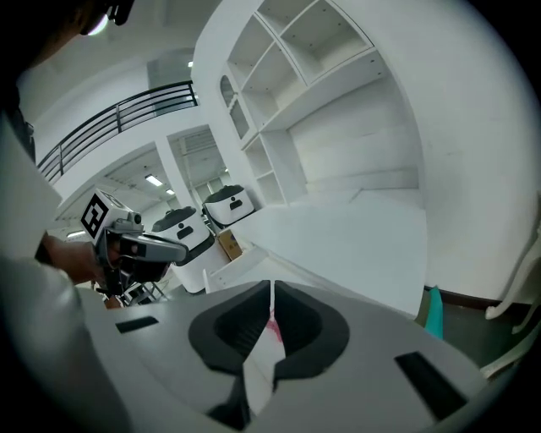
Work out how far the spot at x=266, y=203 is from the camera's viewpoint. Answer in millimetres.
1064 millimetres

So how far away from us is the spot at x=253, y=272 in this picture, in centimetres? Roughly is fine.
55 centimetres

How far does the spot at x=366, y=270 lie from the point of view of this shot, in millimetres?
216 millimetres

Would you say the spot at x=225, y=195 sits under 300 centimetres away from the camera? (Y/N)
Y

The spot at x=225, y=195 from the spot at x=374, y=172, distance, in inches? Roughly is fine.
55 inches

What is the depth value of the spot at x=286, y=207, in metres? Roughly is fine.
0.83 metres

